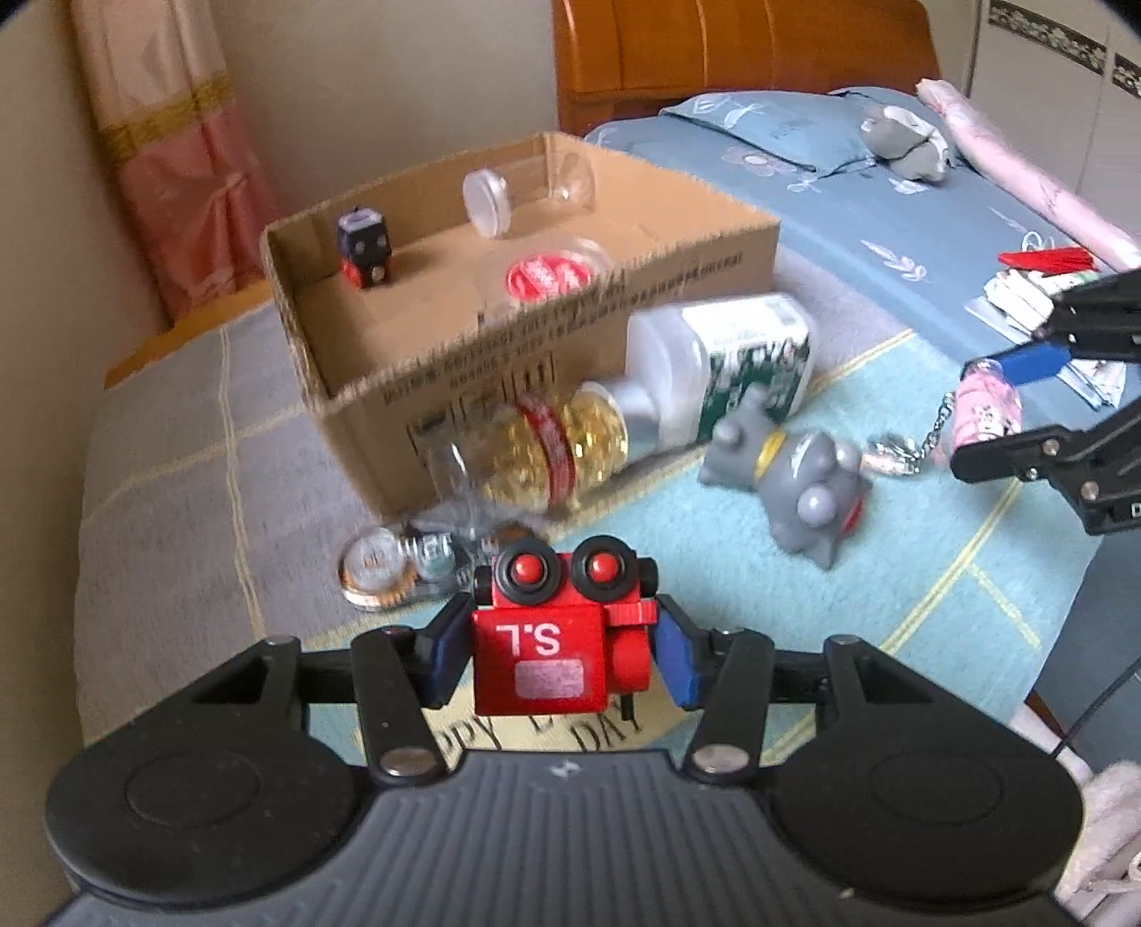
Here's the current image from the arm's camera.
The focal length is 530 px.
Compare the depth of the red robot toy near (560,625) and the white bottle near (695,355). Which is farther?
The white bottle

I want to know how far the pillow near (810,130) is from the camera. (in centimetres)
Approximately 81.3 cm

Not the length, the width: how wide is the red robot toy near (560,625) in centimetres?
Approximately 4.7 cm

